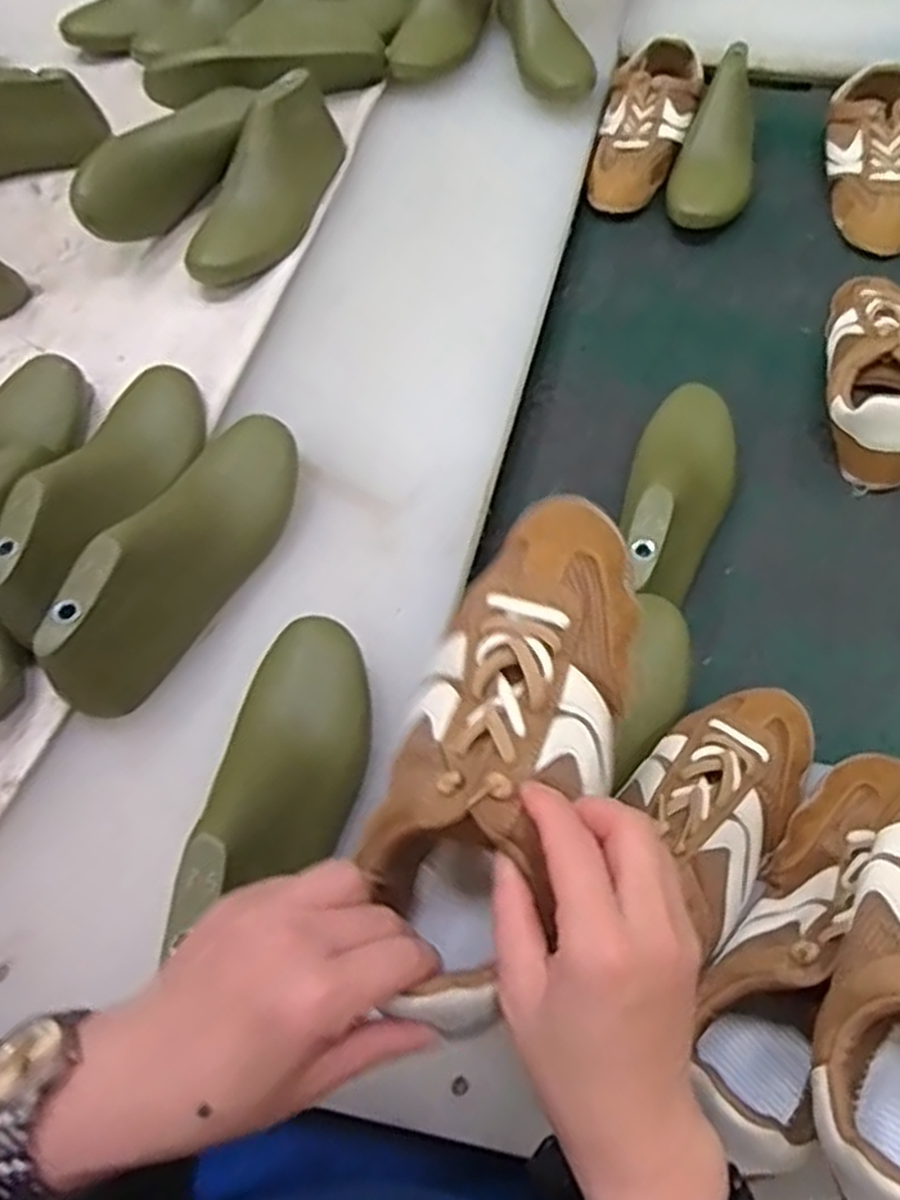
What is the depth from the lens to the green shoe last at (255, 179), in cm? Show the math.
Edge pixels: (311, 74), (216, 290)
True size across the line of sight ≈ 21.6 cm
Size in pixels = √((311 − 216)² + (290 − 74)²) = 236 px
Focal length ≈ 860 px
Distance from the camera = focal length × true size ÷ size in pixels = 860 × 21.6 ÷ 236 = 78.7 cm
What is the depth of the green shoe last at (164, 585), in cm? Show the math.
Edge pixels: (284, 424), (59, 693)
True size across the line of sight ≈ 23.8 cm
Size in pixels = √((284 − 59)² + (693 − 424)²) = 351 px
Distance from the camera = focal length × true size ÷ size in pixels = 860 × 23.8 ÷ 351 = 58.3 cm
